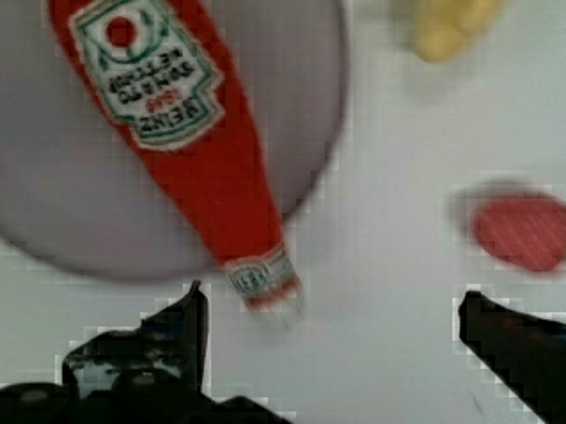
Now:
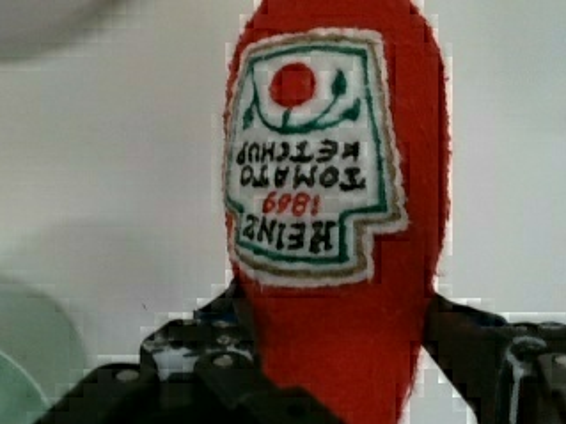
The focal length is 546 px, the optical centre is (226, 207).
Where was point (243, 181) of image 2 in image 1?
moved
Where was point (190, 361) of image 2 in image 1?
on the gripper
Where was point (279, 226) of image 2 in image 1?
moved
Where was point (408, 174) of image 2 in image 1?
moved
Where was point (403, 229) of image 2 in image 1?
moved
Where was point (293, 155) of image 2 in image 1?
moved
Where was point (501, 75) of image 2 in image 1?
out of view
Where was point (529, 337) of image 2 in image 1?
on the gripper
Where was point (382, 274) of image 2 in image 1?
moved
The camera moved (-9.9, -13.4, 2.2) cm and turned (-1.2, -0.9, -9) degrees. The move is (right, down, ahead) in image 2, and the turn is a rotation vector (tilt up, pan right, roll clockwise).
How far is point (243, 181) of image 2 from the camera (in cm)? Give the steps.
Match in image 1: it moved, so can't triangulate
Depth by eye ≈ 14.4 cm
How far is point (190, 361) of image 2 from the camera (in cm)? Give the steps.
Match in image 1: it moves with the camera, so can't triangulate
Depth by eye ≈ 11.2 cm
